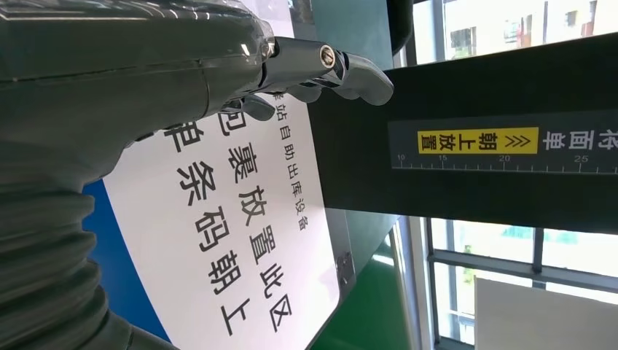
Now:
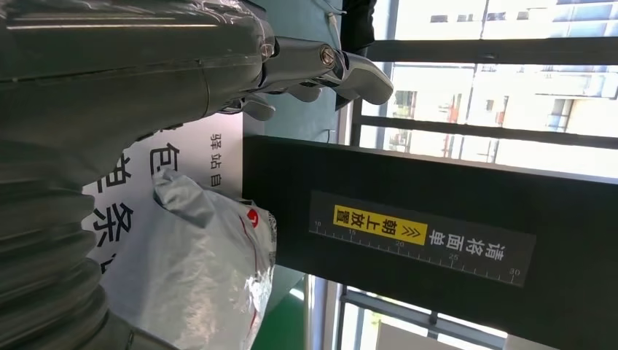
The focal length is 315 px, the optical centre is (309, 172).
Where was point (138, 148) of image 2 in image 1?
hidden
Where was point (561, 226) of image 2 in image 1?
out of view
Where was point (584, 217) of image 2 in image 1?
out of view
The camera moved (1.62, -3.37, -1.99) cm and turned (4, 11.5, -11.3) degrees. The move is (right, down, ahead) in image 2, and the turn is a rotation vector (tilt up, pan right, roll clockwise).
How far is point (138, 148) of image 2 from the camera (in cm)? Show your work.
Match in image 1: hidden, so can't triangulate
Estimated depth ≈ 22.8 cm
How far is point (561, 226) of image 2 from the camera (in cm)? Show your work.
Match in image 1: out of view, so can't triangulate
Estimated depth ≈ 24.0 cm
